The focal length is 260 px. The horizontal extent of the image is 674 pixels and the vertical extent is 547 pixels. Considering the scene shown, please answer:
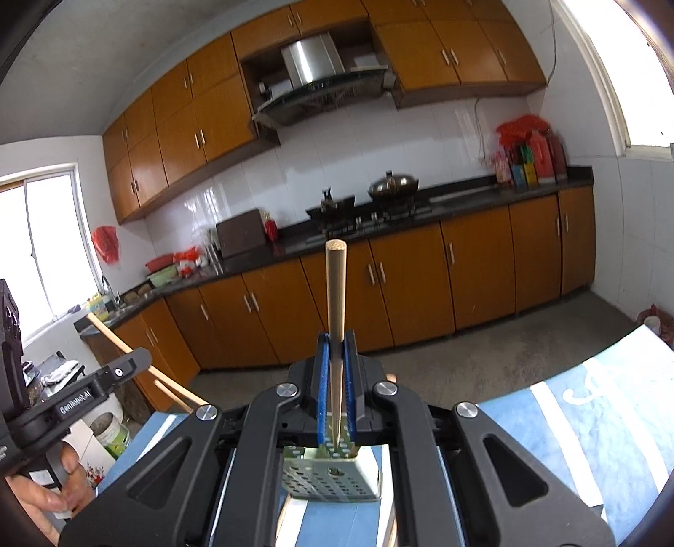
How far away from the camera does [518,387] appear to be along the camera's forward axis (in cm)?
88.8

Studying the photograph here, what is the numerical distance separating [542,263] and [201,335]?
2303mm

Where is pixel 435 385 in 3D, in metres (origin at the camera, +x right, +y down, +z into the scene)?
(0.490, 0.557, 1.138)

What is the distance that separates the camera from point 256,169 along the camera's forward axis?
5.922ft

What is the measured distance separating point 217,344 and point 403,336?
1.264 m

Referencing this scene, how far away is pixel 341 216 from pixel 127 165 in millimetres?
1907

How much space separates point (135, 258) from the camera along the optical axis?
189.7 centimetres

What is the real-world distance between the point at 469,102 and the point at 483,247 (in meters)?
1.147

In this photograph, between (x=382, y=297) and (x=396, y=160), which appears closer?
(x=382, y=297)

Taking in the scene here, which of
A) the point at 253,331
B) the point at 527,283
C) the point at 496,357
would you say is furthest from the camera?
the point at 253,331

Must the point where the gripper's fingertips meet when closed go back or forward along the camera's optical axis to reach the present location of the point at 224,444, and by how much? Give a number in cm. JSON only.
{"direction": "back", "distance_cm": 6.7}

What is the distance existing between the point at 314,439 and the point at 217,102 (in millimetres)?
1879

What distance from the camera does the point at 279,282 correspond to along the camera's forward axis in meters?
1.433

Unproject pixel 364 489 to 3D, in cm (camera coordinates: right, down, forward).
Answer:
(3.3, 26.3, 23.2)

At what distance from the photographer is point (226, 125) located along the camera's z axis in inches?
53.49

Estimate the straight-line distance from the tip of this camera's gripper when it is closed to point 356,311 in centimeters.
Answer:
132.2

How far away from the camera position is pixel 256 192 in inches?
73.31

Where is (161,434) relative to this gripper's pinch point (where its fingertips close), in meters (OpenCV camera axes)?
(-0.409, 0.339, 0.284)

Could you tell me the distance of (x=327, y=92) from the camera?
4.045ft

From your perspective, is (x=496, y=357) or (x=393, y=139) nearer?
(x=496, y=357)

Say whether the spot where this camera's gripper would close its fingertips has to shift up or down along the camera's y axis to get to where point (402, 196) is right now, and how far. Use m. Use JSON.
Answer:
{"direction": "up", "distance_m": 0.477}

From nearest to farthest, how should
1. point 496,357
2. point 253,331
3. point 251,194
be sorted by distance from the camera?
point 496,357, point 253,331, point 251,194

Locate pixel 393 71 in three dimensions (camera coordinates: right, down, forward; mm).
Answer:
(331, -1185, 1159)

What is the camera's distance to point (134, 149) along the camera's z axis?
1472mm

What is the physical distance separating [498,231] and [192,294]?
1.895 m

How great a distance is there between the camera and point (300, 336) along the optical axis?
5.049ft

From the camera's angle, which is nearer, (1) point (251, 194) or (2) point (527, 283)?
(2) point (527, 283)
